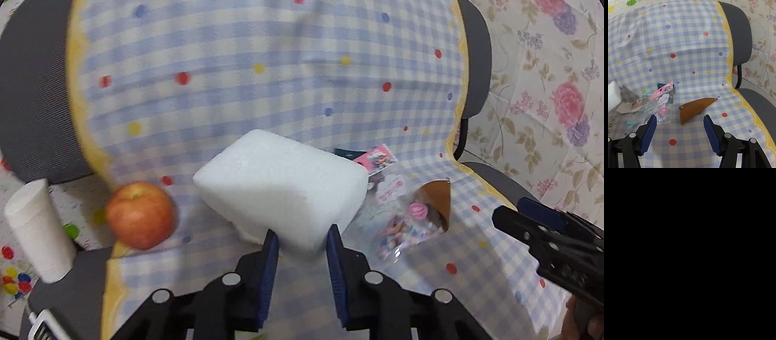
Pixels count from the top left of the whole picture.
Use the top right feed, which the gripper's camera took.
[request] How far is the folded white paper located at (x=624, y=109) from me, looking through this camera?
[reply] Roughly 24.3 cm.
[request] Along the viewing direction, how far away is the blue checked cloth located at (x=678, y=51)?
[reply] Depth: 27.4 cm.
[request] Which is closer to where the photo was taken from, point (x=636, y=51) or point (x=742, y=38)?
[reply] Point (x=636, y=51) is closest.
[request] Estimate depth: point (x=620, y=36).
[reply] It's roughly 20.2 cm from the lens.
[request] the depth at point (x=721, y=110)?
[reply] The depth is 24.6 cm.
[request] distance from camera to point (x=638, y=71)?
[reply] About 26.7 cm from the camera.
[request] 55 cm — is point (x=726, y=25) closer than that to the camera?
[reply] yes
